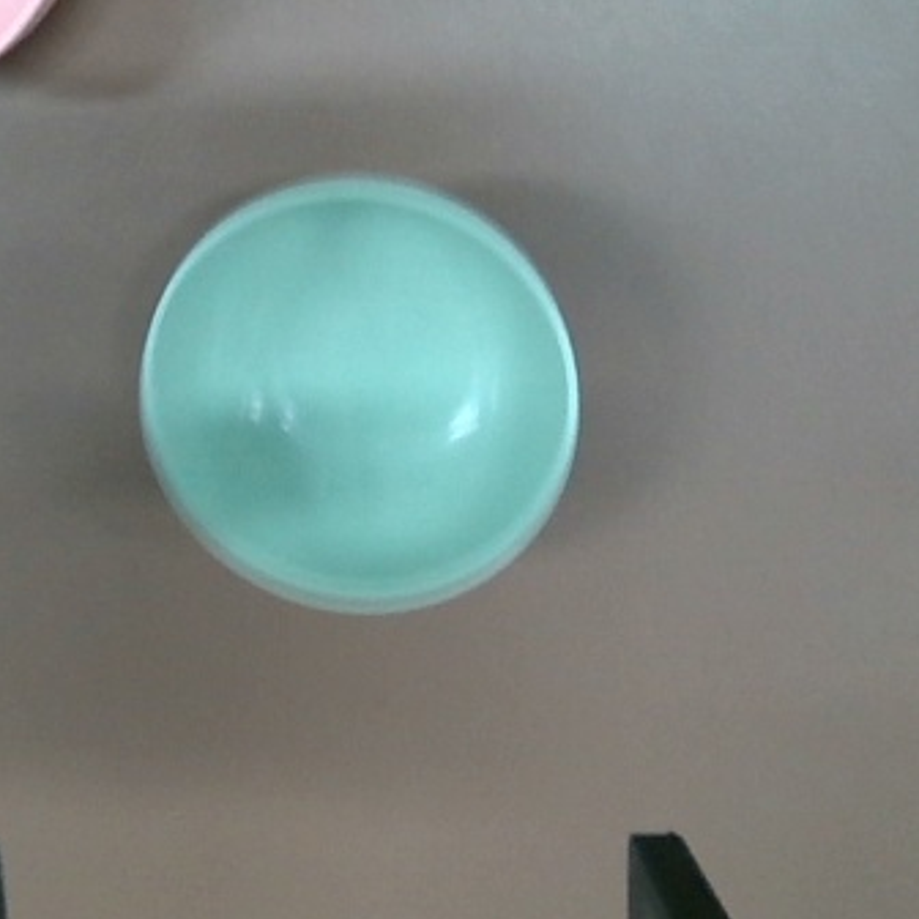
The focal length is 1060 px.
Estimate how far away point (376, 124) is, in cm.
34.9
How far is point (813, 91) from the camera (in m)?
0.331
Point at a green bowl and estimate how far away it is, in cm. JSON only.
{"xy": [362, 370], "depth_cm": 37.1}
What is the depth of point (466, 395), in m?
0.366
